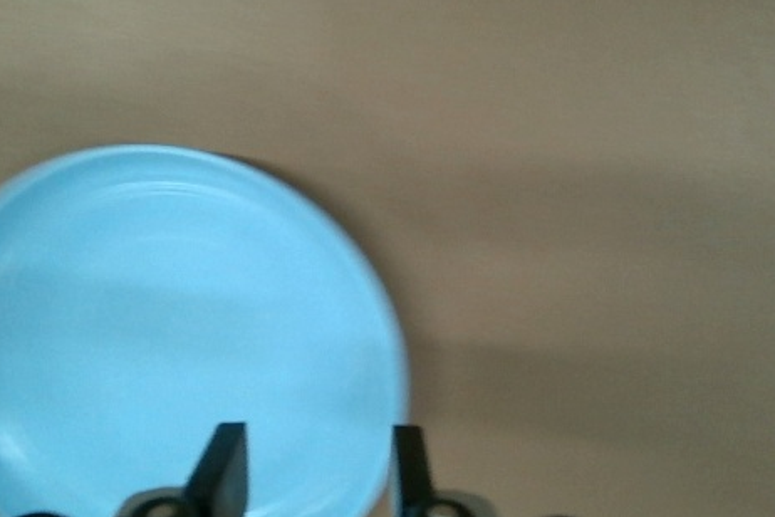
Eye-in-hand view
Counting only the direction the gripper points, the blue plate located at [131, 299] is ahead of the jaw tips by 11.6 centimetres.
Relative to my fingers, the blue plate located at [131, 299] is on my left.
